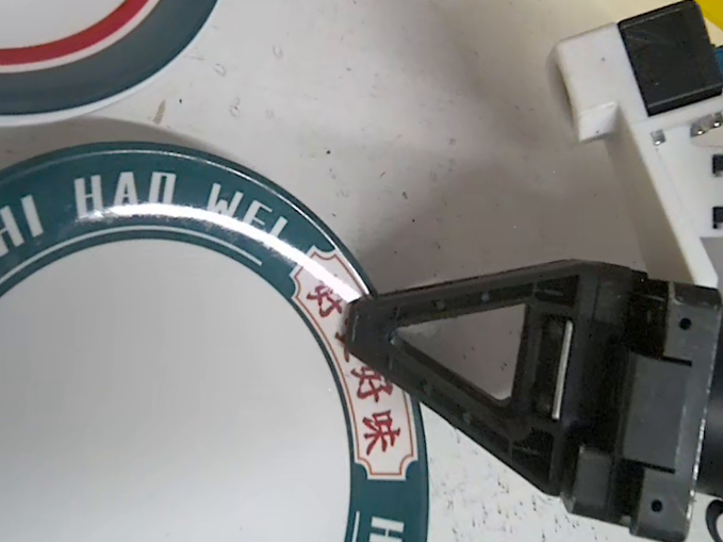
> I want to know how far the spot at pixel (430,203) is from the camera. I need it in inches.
11.9
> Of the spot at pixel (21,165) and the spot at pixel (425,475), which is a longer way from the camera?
spot at pixel (425,475)
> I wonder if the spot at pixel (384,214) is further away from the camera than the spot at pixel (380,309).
yes
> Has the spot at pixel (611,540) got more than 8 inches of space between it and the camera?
yes
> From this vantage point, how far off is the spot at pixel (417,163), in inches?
11.9
